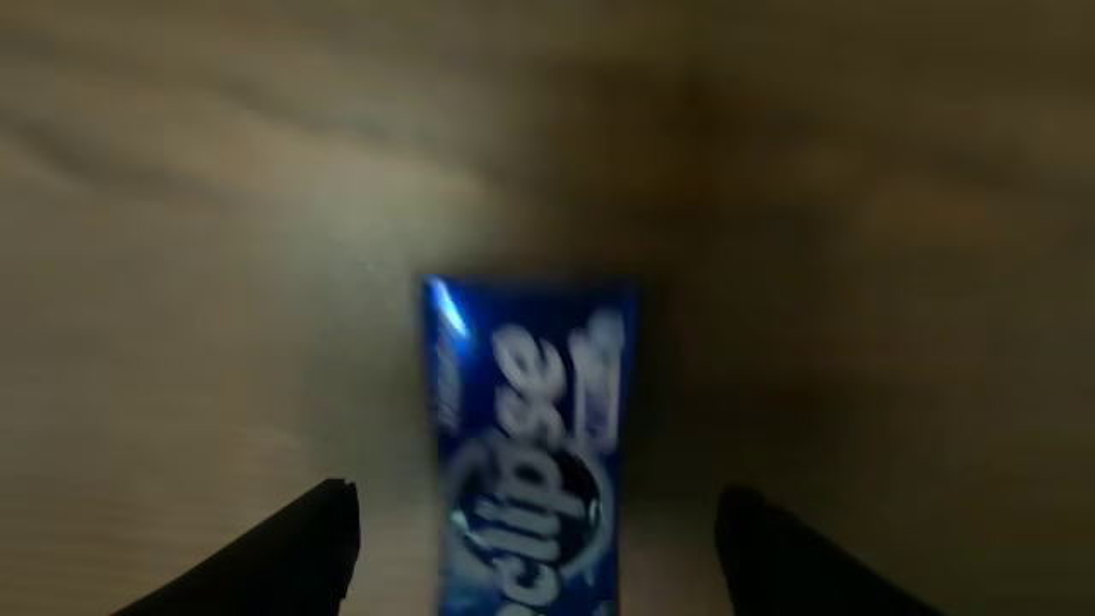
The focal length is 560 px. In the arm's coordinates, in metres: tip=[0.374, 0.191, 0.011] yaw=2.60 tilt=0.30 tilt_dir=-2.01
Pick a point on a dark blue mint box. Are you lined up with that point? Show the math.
Dark blue mint box: pixel (531, 343)
Spot straight below the gripper: (546, 485)
Error right in the picture ≈ -0.003 m
Error up in the picture ≈ 0.026 m
Picture right, in the arm's axes = (cos(yaw), sin(yaw)) = (cos(2.60), sin(2.60)) = (-0.857, 0.516)
Picture up, in the arm's axes = (-sin(yaw), cos(yaw)) = (-0.516, -0.857)
Move = error right × picture right + error up × picture up = -0.003 × (-0.857, 0.516) + 0.026 × (-0.516, -0.857) = (-0.011, -0.024) m
New position = tip + move = (0.374, 0.191) + (-0.011, -0.024) = (0.363, 0.167) m
Distance to move = √((-0.011)² + (-0.024)²) = 0.026 m
Lined up (within 0.02 m)? 0.026 ≥ 0.02, so no
